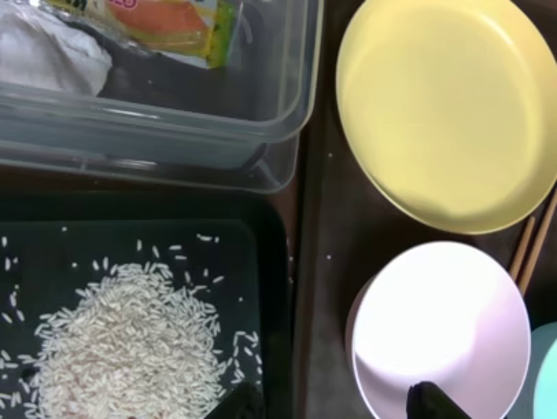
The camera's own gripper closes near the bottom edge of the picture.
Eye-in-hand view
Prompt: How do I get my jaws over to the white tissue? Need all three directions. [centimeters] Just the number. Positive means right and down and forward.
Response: -14.8, -6.0, 18.3

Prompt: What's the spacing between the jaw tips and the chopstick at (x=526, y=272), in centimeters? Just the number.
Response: 28.0

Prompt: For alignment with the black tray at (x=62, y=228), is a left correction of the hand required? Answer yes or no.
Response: Yes

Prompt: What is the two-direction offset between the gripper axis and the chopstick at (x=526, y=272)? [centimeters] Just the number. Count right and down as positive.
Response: 14.5, 9.1

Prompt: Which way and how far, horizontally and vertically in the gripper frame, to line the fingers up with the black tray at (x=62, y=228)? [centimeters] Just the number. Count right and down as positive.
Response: -14.7, 2.4

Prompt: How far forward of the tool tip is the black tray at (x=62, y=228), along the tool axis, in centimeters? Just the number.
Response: 15.0

